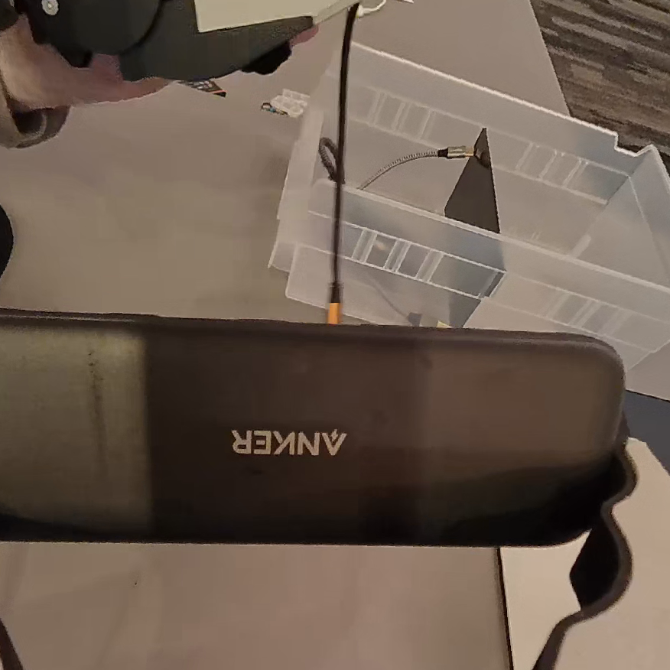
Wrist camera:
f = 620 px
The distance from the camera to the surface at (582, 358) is 11.3 cm.
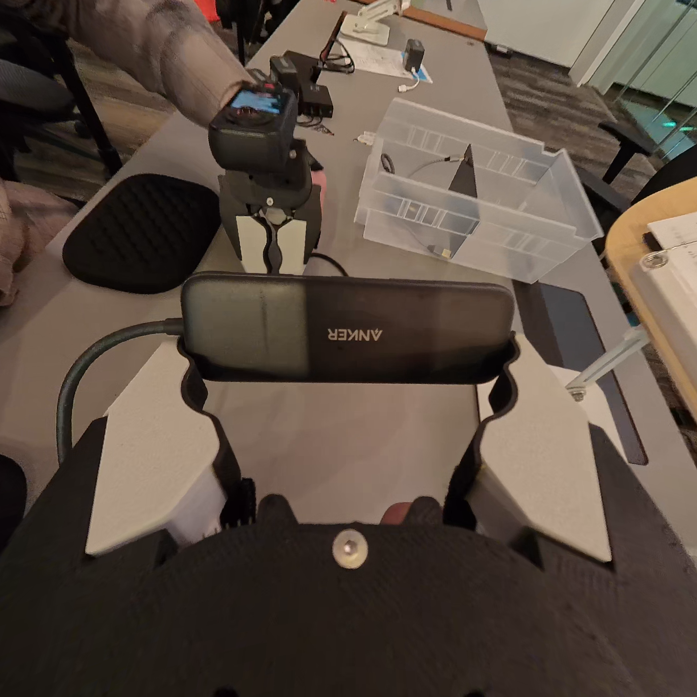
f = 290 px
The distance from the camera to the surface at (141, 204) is 35.0 cm.
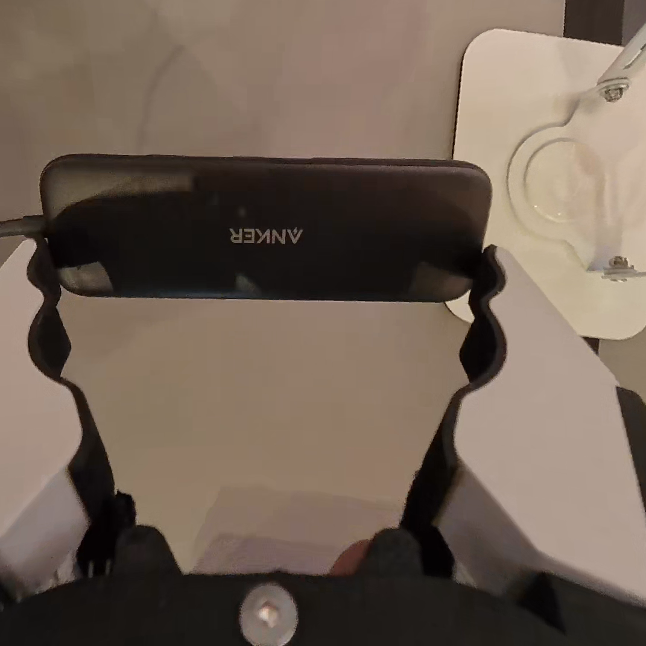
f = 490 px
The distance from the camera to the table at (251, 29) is 34.4 cm.
